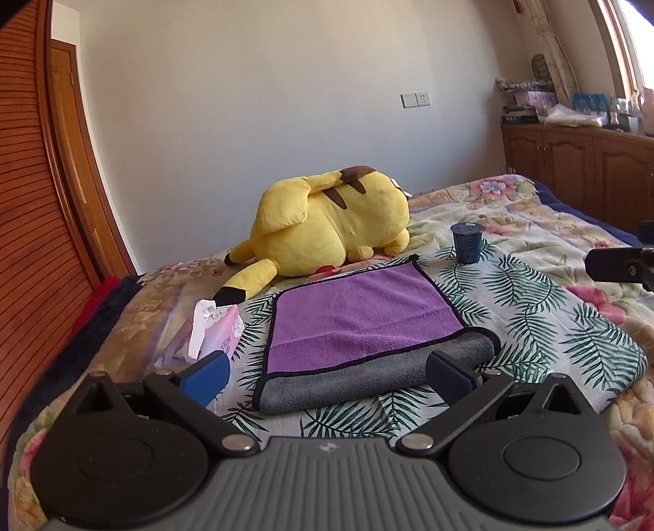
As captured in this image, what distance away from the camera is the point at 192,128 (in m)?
1.429

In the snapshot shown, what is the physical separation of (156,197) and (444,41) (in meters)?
1.997

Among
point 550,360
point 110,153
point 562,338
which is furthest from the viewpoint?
point 110,153

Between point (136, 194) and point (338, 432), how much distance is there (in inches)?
73.18

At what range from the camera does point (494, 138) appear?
1.607 m

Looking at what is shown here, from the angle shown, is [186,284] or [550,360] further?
[186,284]

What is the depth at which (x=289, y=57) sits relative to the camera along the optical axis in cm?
132.3

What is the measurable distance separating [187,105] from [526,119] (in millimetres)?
1974

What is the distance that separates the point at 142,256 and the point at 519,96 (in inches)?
102.23

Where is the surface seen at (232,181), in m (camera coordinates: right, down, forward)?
(-0.551, -0.572, 1.602)

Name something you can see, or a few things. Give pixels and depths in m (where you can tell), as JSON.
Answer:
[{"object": "wooden wardrobe", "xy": [37, 204]}, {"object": "yellow plush toy", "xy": [327, 221], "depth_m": 0.691}, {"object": "dark blue cup", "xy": [467, 242], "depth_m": 0.534}, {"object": "purple towel", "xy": [360, 315], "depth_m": 0.478}, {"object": "tissue box", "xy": [213, 335], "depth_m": 0.421}]

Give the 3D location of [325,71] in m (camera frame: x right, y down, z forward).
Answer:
(-0.020, -1.159, 1.381)

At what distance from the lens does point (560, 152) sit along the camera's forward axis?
1.147 m

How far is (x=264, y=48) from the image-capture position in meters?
1.278

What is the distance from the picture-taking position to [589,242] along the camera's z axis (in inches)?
21.03

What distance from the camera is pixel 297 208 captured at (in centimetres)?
65.1

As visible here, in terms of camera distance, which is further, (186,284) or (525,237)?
(186,284)

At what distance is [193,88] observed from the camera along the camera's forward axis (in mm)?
1322
